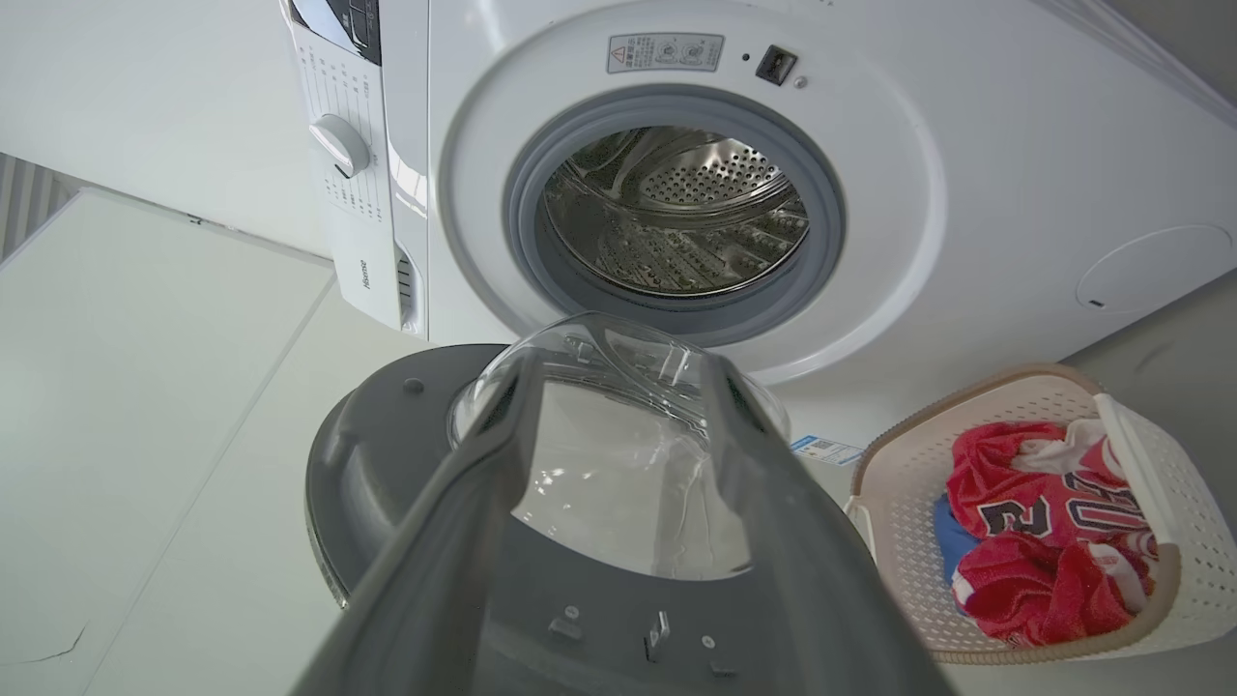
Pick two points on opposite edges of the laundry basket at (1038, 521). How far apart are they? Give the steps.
Physical size ≈ 24.7 cm
Opposite edges: (970, 387), (1108, 657)
Size in pixels = √((1108 − 970)² + (657 − 387)²) = 303 px
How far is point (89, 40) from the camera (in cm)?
109.0
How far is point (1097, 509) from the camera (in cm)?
38.9
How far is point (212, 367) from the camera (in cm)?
128.8
